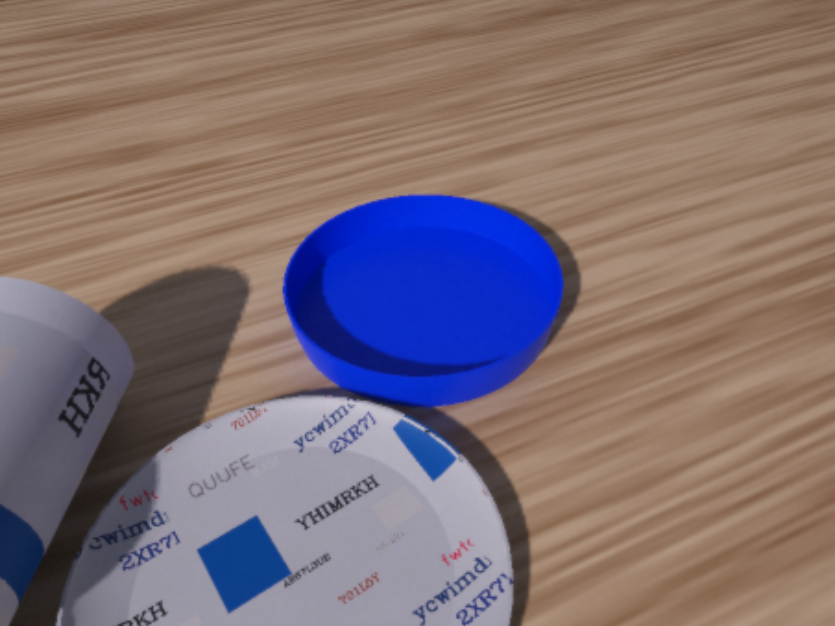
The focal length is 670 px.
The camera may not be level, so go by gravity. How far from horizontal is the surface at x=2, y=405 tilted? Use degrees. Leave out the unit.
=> 41
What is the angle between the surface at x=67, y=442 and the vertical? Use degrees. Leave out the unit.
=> 8
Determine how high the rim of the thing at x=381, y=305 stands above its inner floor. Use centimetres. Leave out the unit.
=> 1.7
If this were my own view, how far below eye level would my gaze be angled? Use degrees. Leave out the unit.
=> 44
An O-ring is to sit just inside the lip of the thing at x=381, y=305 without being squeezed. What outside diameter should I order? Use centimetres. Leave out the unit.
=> 11.4
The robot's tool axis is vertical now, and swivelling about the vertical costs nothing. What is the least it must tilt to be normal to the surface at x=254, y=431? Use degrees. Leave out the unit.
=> 25
